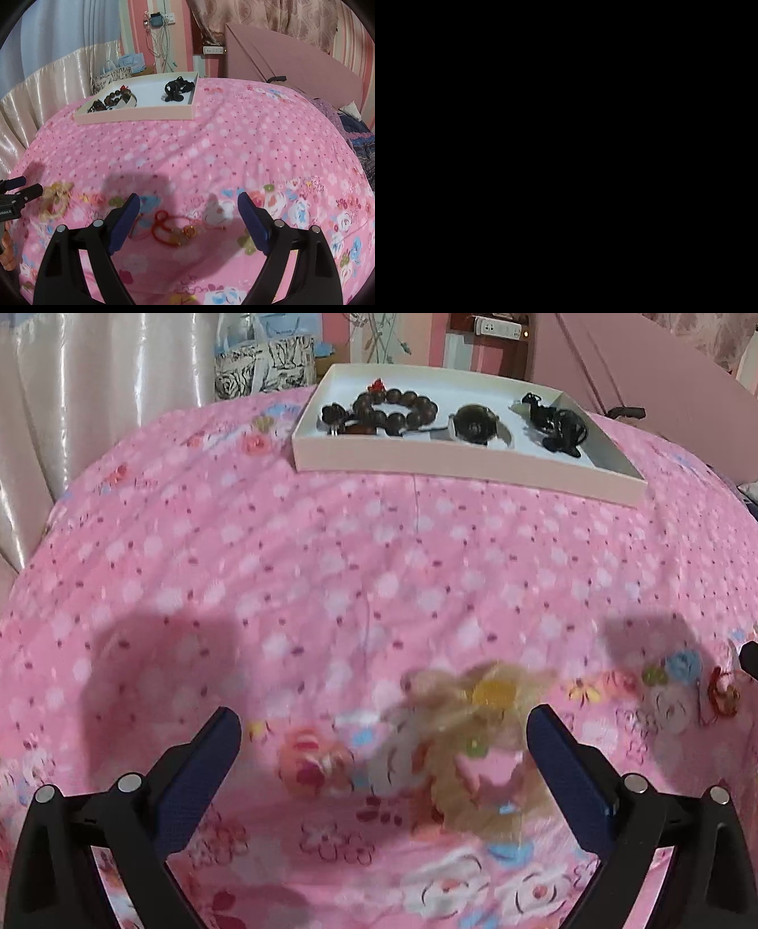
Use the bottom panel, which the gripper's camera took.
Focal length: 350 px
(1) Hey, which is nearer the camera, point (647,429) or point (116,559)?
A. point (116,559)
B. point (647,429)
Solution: A. point (116,559)
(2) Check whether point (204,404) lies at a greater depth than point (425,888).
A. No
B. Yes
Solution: B. Yes
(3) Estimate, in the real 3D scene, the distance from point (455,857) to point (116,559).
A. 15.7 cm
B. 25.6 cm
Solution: B. 25.6 cm
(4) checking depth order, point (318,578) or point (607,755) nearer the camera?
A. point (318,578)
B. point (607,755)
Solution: B. point (607,755)
